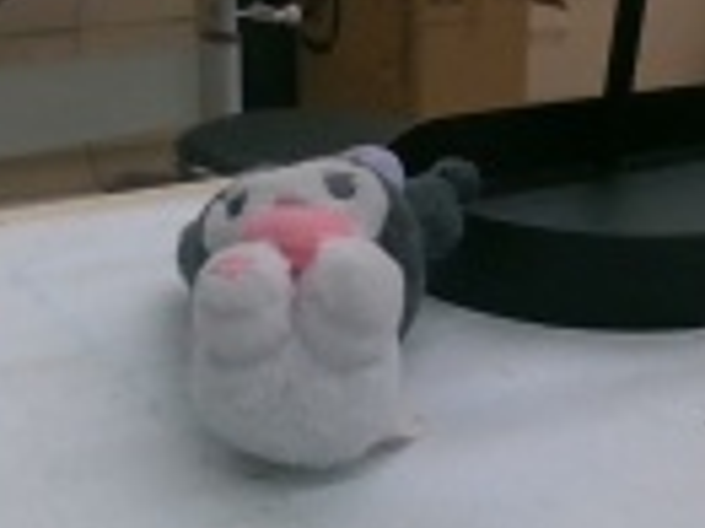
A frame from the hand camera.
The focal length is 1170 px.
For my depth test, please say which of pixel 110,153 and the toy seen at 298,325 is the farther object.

pixel 110,153

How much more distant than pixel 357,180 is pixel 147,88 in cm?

175.0 centimeters

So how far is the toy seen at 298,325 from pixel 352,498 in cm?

4.1 centimeters

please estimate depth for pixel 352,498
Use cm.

25.5 centimeters

